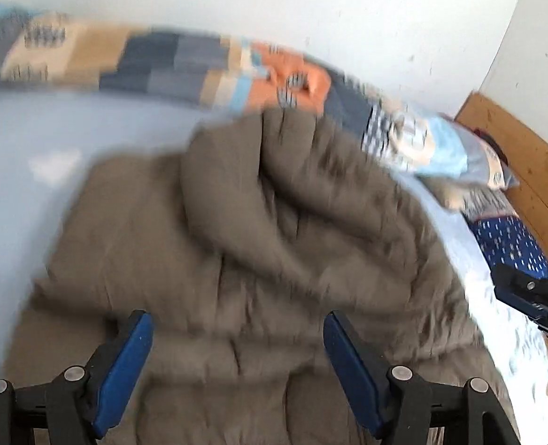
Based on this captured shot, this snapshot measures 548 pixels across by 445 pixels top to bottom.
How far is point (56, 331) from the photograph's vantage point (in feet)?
0.416

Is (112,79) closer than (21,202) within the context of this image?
No

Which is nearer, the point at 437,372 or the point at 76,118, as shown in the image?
the point at 437,372

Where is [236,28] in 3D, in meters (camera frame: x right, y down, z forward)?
(-0.107, -0.682, 0.843)

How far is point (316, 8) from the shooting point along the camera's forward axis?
2.685 ft

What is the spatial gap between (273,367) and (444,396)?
13.1cm

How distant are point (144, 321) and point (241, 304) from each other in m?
0.090

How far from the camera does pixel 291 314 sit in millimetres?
193

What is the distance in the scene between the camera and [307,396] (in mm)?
169

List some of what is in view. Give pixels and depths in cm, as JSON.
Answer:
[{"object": "patchwork pillow", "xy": [157, 61], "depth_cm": 49.0}, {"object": "brown puffer jacket", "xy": [279, 301], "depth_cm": 19.1}]

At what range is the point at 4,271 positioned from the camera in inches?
6.43

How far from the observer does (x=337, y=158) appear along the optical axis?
0.287 m

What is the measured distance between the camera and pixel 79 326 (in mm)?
137

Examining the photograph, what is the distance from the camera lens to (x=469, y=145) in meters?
0.691

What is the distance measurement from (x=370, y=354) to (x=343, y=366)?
0.011 m

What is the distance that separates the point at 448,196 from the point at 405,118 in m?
0.255

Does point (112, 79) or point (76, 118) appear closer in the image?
point (76, 118)

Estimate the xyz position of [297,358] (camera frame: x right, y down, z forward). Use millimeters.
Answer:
(18, 95, 188)
